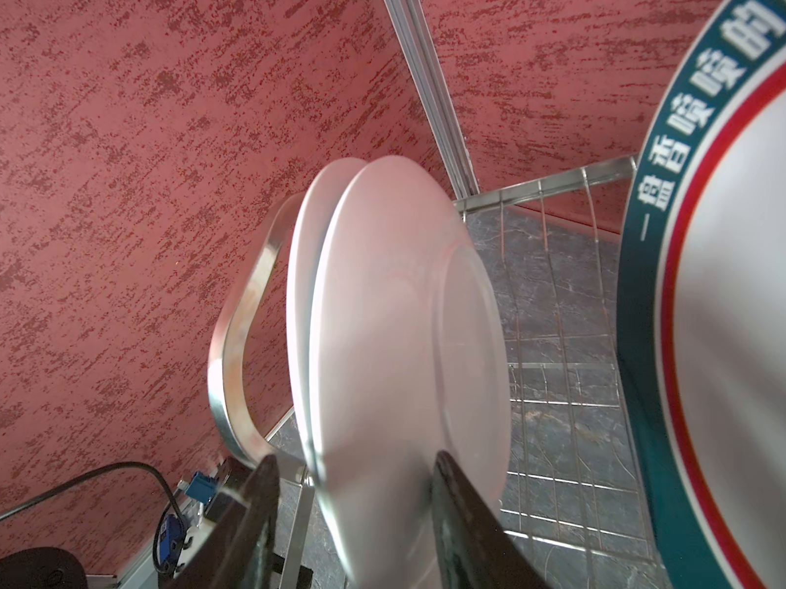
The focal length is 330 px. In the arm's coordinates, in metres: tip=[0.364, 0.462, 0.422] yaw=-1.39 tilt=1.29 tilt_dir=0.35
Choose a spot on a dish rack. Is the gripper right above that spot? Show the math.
Dish rack: pixel (573, 514)
Spot straight below the gripper: (346, 475)
Error right in the image: about 0.054 m
Error up in the image: about 0.053 m (measured parallel to the ground, though from here the point appears below the landing spot)
Image right, in the arm's axes = (cos(yaw), sin(yaw)) = (cos(-1.39), sin(-1.39)) = (0.180, -0.984)
Image up, in the arm's axes = (-sin(yaw), cos(yaw)) = (0.984, 0.180)
Move = error right * image right + error up * image up = 0.054 * (0.180, -0.984) + 0.053 * (0.984, 0.180) = (0.062, -0.044) m
Goal = tip + move = (0.364, 0.462) + (0.062, -0.044) = (0.426, 0.418) m
Distance to move = sqrt(0.062^2 + (-0.044)^2) = 0.076 m
Lined up (within 0.02 m)? 0.076 >= 0.02, so no
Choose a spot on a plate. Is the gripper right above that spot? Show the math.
Plate: pixel (724, 242)
Spot straight below the gripper: (346, 475)
Error right in the image: about 0.140 m
Error up in the image: about 0.073 m
Image right, in the arm's axes = (cos(yaw), sin(yaw)) = (cos(-1.39), sin(-1.39)) = (0.180, -0.984)
Image up, in the arm's axes = (-sin(yaw), cos(yaw)) = (0.984, 0.180)
Move = error right * image right + error up * image up = 0.140 * (0.180, -0.984) + 0.073 * (0.984, 0.180) = (0.097, -0.125) m
Goal = tip + move = (0.364, 0.462) + (0.097, -0.125) = (0.461, 0.337) m
Distance to move = sqrt(0.097^2 + (-0.125)^2) = 0.158 m
Lined up (within 0.02 m)? 0.158 >= 0.02, so no
